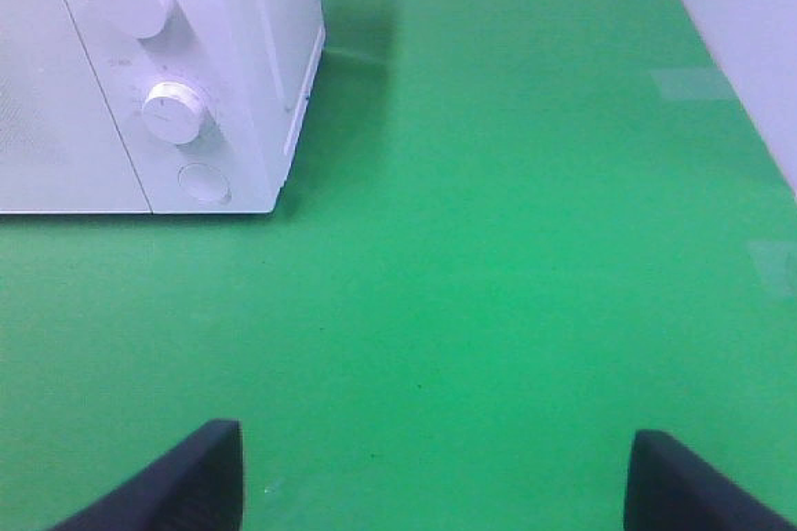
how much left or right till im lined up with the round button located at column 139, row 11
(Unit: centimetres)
The lateral move that lines the hand up with the round button located at column 139, row 11 is 16.3 centimetres to the left.
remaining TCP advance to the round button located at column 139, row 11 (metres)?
The forward offset of the round button located at column 139, row 11 from the gripper's fingertips along the gripper's pointing direction is 0.324 metres.
